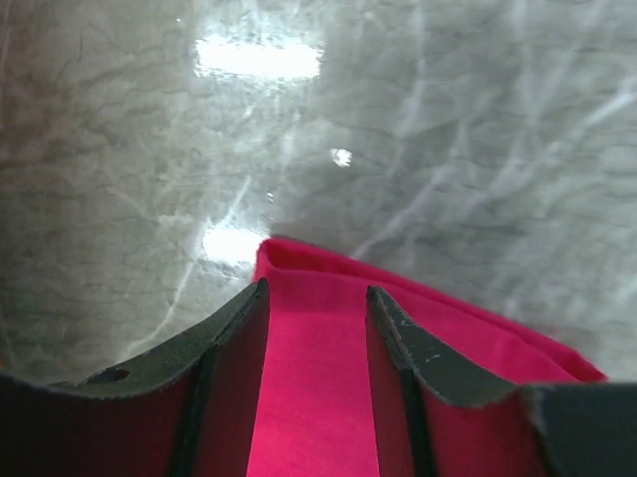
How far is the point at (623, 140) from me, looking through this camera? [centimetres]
~15.1 centimetres
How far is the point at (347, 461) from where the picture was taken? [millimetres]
~195 millimetres
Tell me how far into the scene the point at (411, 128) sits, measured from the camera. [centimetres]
~15.6 centimetres
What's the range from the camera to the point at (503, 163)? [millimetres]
~157 millimetres
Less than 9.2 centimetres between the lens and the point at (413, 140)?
No
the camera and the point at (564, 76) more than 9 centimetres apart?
Yes
